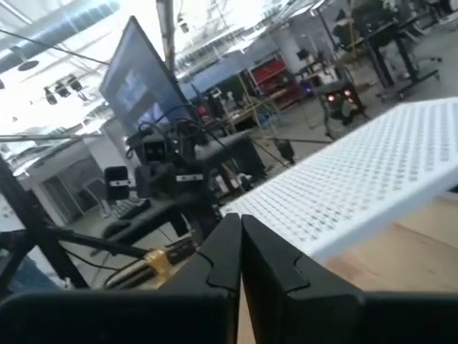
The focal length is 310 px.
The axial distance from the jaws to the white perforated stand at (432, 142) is 19.5 centimeters.
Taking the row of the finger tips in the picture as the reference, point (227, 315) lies below it.
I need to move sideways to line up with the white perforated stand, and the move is 20.3 centimeters to the right.
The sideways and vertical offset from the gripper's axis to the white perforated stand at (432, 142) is 20.3 centimeters to the right and 2.2 centimeters down.
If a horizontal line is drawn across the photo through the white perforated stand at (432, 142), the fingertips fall below it.
